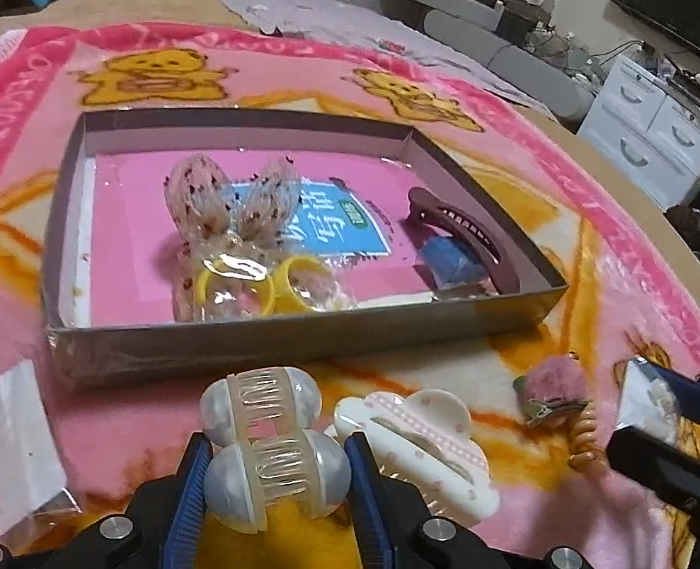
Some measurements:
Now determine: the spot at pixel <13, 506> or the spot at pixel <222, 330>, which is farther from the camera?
the spot at pixel <222, 330>
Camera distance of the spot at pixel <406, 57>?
887 millimeters
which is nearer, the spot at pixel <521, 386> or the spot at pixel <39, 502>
the spot at pixel <39, 502>
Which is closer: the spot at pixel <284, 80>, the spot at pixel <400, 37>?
the spot at pixel <284, 80>
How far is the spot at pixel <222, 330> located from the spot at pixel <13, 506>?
105 millimeters
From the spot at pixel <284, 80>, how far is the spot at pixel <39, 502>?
545 millimeters
